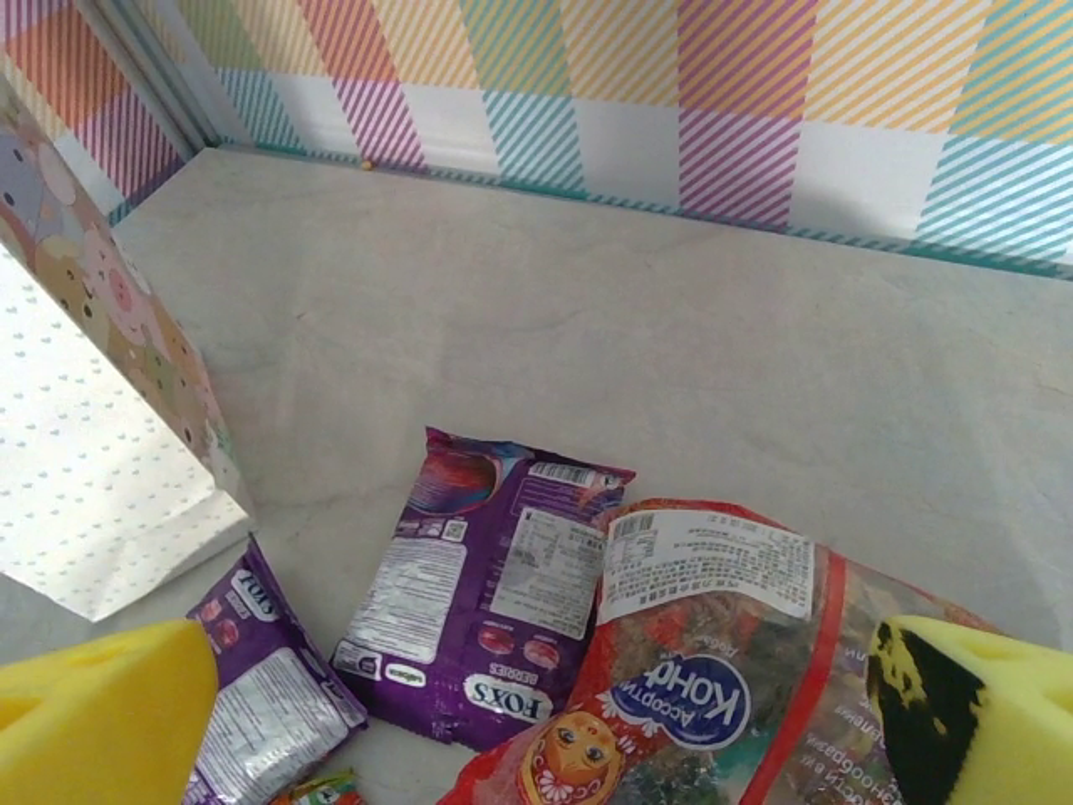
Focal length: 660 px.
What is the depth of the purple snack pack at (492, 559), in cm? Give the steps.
Actual span ≈ 16.3 cm
Endpoints: (430, 735), (532, 448)
Span in the image = √((532 - 430)² + (735 - 448)²) = 305 px
Distance = focal length × actual span / span in the image = 660 × 16.3 / 305 = 35.3 cm
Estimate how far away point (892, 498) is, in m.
0.358
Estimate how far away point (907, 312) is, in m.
0.429
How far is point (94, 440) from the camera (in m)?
0.318
